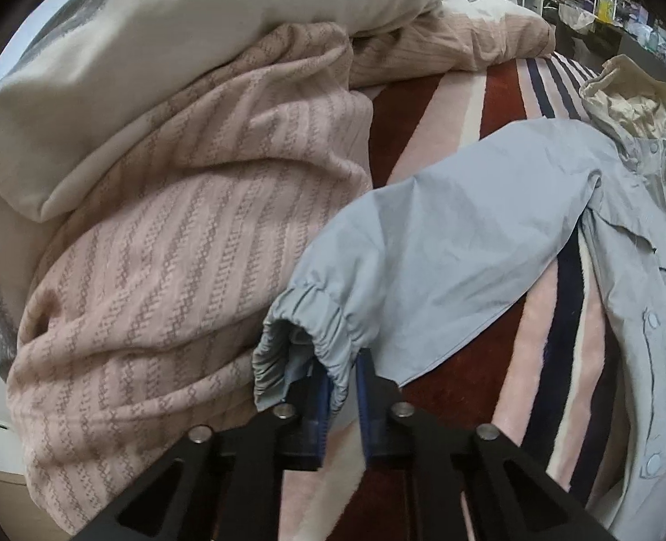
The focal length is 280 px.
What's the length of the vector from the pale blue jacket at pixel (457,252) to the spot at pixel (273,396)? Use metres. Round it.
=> They're about 0.16 m apart.
